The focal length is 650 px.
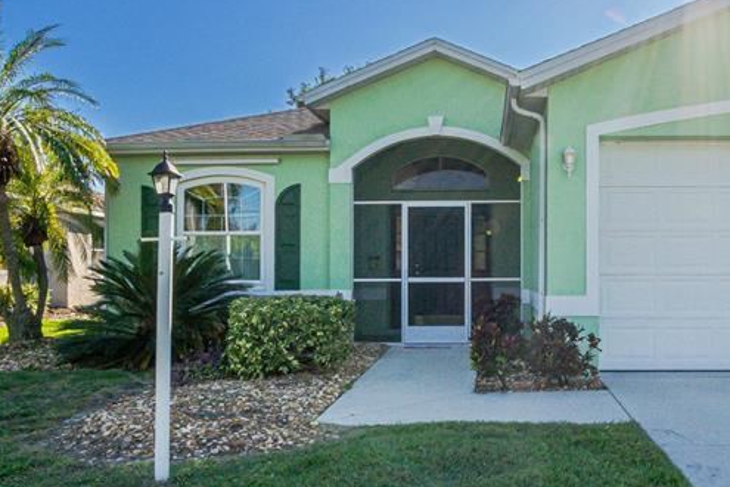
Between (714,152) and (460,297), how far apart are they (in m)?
5.03

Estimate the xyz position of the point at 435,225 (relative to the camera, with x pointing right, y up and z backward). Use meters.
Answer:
(1.28, 0.28, -11.30)

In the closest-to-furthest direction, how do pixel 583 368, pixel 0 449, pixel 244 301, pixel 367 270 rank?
pixel 0 449 < pixel 583 368 < pixel 244 301 < pixel 367 270

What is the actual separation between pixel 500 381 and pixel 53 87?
8831 mm

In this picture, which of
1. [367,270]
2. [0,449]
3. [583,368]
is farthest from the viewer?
[367,270]

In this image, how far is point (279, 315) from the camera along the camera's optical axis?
27.0 feet

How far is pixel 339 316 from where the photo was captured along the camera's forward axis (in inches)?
342

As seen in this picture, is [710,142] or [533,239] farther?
[533,239]

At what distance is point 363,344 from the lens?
36.6ft

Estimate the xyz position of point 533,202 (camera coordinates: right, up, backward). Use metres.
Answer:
(2.67, 0.61, -10.04)

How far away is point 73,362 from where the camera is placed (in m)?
9.43

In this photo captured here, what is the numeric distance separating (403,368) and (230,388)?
232 centimetres

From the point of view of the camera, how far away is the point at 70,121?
11.6 m

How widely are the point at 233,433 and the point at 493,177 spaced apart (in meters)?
7.09

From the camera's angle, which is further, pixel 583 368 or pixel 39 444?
pixel 583 368

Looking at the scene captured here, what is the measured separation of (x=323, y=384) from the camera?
298 inches

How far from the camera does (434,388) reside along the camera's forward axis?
709 centimetres

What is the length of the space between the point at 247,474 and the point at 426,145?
7.90 meters

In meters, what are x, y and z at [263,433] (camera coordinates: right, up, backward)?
(-0.82, -1.60, -5.48)

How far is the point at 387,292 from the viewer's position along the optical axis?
11483 millimetres

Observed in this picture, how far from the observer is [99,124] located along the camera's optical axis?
39.5 ft

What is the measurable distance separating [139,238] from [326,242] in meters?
3.32

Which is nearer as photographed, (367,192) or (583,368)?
(583,368)
